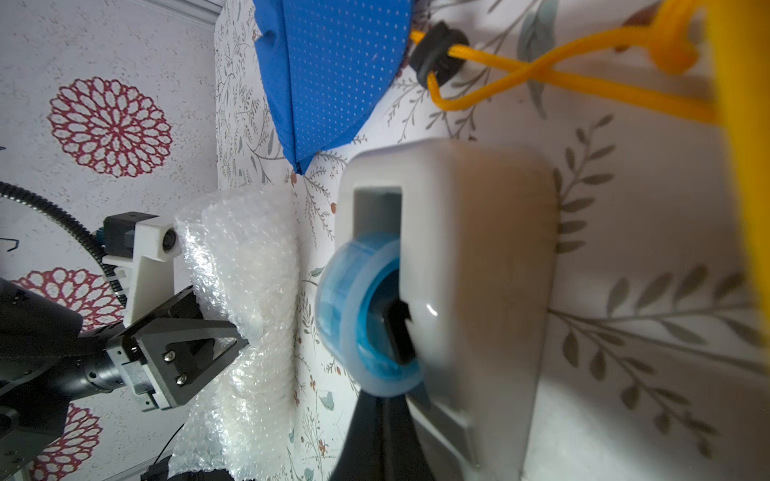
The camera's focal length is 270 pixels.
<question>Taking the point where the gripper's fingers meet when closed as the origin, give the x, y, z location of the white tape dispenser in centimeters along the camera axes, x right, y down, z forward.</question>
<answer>(1.2, -4.0, -3.3)</answer>
